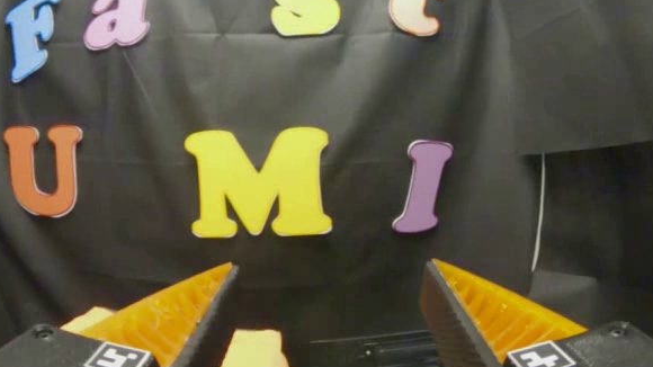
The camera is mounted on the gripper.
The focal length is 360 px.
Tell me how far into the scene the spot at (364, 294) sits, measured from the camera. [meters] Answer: 0.979 m
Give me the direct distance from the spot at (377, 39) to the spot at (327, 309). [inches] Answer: 33.9 in
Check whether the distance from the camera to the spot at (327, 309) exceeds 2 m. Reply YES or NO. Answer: NO
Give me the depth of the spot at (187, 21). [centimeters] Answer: 85.7 cm
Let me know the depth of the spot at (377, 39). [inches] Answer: 35.3 in
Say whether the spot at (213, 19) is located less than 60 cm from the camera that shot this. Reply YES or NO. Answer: NO
